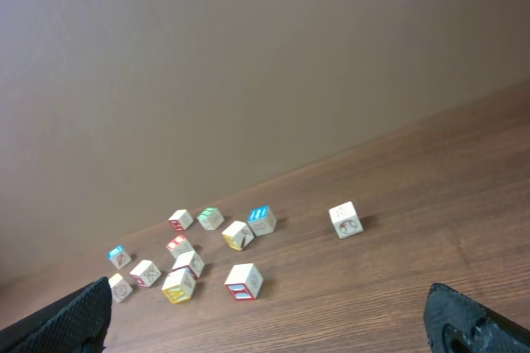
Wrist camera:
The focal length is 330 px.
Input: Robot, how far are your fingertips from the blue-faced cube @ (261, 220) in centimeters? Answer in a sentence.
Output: From the end effector fingertips to the blue-faced cube @ (261, 220) it is 38.0 centimetres.
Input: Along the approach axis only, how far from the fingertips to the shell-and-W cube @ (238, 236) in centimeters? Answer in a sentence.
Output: The forward offset of the shell-and-W cube @ (238, 236) from the gripper's fingertips along the gripper's axis is 32.4 centimetres.
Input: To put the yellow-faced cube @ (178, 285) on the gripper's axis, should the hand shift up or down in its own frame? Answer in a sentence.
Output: To aim directly at the yellow-faced cube @ (178, 285), the end effector must shift, in its own frame, down.
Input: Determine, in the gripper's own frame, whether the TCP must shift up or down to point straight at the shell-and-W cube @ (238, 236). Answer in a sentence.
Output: In gripper coordinates, pointing straight at the shell-and-W cube @ (238, 236) requires the gripper to move down.
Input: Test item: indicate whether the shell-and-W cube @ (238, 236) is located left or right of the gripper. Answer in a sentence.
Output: Horizontally, the shell-and-W cube @ (238, 236) is offset from the gripper to the left.
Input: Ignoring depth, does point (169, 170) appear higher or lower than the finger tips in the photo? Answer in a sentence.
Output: In the photo, point (169, 170) appears higher than the finger tips.
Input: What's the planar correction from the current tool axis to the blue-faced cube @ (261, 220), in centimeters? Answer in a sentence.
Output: The in-plane displacement from the gripper axis to the blue-faced cube @ (261, 220) amounts to 1.2 centimetres to the left and 18.0 centimetres down.
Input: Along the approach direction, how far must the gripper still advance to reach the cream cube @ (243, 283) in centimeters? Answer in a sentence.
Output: For the fingertips to be even with the cream cube @ (243, 283), the arm must advance 21.1 centimetres.
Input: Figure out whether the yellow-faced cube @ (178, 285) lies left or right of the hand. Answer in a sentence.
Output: Horizontally, the yellow-faced cube @ (178, 285) is offset from the gripper to the left.
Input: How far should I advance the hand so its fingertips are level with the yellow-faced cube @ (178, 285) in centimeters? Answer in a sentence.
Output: In the gripper's forward direction, the gap from the tips to the yellow-faced cube @ (178, 285) measures 25.5 centimetres.
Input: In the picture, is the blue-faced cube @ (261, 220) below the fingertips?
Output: No.
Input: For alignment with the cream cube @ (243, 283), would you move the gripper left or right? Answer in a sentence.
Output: Measured against the claw, the cream cube @ (243, 283) lies left.
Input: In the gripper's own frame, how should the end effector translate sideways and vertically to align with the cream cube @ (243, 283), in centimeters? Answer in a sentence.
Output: In the tool frame, pointing the fingers straight at the cream cube @ (243, 283) calls for a shift of 2.9 centimetres to the left and 18.7 centimetres down.
